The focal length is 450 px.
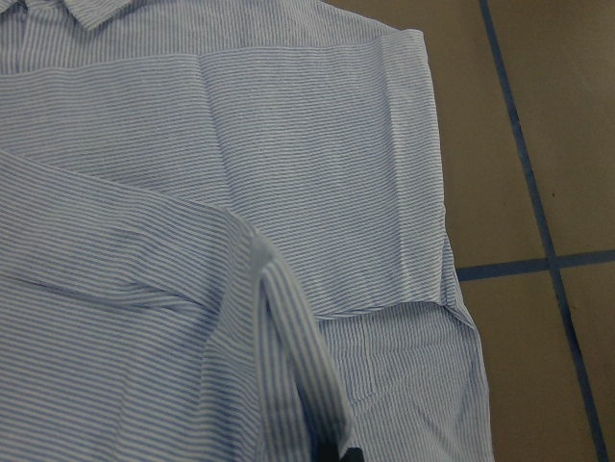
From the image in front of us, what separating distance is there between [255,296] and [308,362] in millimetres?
34

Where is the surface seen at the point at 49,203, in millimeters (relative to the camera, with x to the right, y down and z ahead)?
(-141, -16, 244)

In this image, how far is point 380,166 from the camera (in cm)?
32.3

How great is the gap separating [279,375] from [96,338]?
118 millimetres

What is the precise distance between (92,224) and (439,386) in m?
0.236

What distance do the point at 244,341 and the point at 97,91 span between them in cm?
17.8

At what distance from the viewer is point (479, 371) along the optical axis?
0.303 m

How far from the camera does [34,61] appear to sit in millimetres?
263

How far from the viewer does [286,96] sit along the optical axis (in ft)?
1.034

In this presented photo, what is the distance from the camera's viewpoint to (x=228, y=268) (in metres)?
0.251

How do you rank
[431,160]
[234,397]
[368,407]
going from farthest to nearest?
[431,160] > [368,407] > [234,397]

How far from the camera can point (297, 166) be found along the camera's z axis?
303 mm

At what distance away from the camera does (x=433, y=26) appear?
1.261ft

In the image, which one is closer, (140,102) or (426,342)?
(140,102)

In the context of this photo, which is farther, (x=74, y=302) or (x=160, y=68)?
(x=160, y=68)

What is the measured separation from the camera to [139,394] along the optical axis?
23.4 centimetres

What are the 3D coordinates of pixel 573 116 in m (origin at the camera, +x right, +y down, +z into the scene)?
(0.247, -0.108, 0.415)

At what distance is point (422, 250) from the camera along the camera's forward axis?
0.998 ft

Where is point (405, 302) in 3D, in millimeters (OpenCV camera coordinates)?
(66, 47, 305)

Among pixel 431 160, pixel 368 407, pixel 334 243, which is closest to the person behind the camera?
pixel 368 407

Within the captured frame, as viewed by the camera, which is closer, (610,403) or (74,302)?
(74,302)

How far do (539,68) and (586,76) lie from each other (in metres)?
0.062

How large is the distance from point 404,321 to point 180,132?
19.2 centimetres
